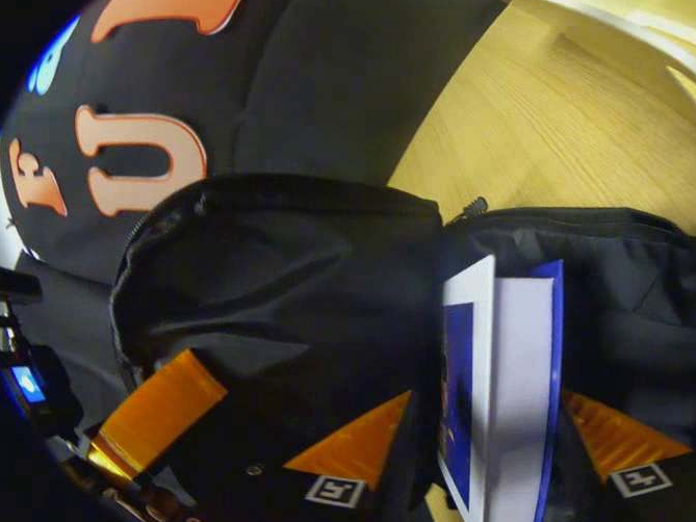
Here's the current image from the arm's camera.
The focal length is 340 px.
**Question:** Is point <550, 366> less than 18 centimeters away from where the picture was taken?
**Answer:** Yes

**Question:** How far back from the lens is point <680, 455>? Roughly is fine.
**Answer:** 0.04 meters, roughly.

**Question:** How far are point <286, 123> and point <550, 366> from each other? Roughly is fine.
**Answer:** Close to 0.57 meters.

